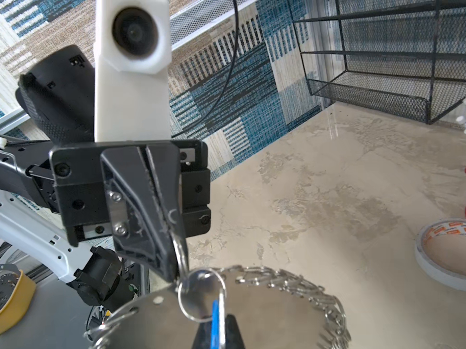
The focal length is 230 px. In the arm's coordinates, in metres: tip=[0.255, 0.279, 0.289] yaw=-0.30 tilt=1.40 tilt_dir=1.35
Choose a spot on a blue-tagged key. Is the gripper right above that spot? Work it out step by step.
Blue-tagged key: pixel (215, 312)
Going straight down, the gripper lands: below the picture
Offset right in the picture ~ 0.004 m
Offset up in the picture ~ 0.001 m
Picture right, in the arm's axes = (cos(yaw), sin(yaw)) = (cos(-0.30), sin(-0.30)) = (0.955, -0.296)
Picture up, in the arm's axes = (-sin(yaw), cos(yaw)) = (0.296, 0.955)
Move = offset right * picture right + offset up * picture up = 0.004 * (0.955, -0.296) + 0.001 * (0.296, 0.955) = (0.004, 0.000) m
New position = tip + move = (0.255, 0.279) + (0.004, 0.000) = (0.259, 0.279) m
Length of the move = sqrt(0.004**2 + 0.000**2) = 0.004 m
Lined up (within 0.02 m)? 0.004 < 0.02, so yes
